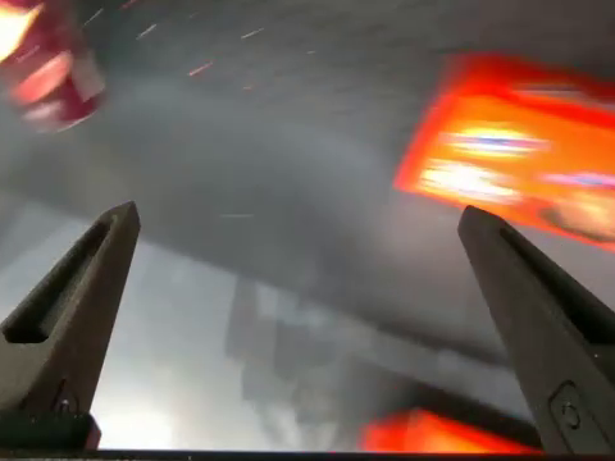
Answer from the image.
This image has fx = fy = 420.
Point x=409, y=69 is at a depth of 0.316 metres.
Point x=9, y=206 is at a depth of 0.301 metres.
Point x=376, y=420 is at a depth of 0.262 metres.
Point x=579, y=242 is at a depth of 0.335 metres.
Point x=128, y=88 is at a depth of 0.361 metres.
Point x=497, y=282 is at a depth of 0.109 metres.
